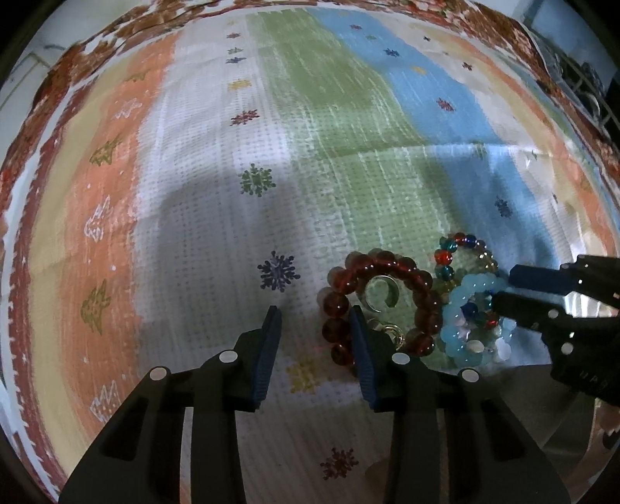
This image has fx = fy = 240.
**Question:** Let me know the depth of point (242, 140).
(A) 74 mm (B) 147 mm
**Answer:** (B)

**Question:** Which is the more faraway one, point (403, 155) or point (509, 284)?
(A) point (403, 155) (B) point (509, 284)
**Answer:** (A)

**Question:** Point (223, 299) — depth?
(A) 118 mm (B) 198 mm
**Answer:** (A)

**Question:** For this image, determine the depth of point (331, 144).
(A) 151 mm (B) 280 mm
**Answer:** (A)

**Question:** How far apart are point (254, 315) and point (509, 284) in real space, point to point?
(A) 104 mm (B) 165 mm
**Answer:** (B)

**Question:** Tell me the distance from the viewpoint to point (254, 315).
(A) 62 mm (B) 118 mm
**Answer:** (B)

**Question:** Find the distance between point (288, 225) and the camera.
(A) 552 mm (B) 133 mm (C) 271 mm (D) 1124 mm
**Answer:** (B)

